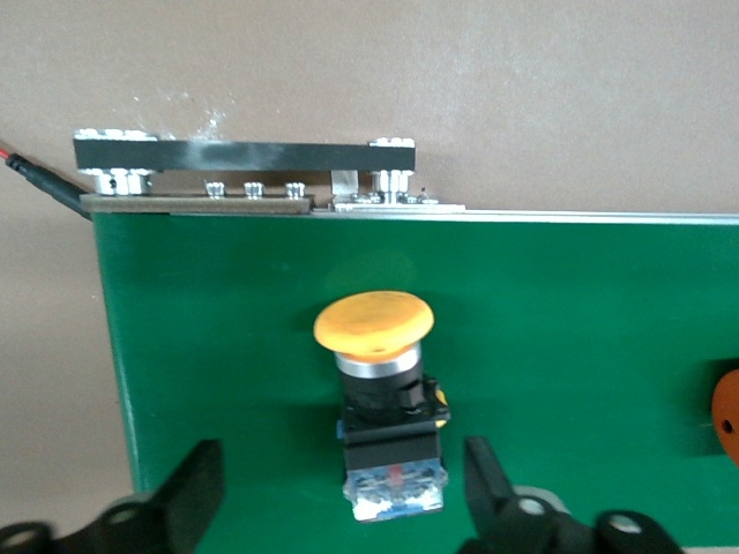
does the camera sit more than 14 inches from the yellow-capped button
Don't guess: give can't see it if it isn't shown. -> no
how far away is the dark-green belt near (577, 347) from the surface at (599, 381)
Don't guess: give can't see it if it isn't shown. -> Roughly 0.7 inches.
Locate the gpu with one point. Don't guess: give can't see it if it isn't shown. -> can't see it
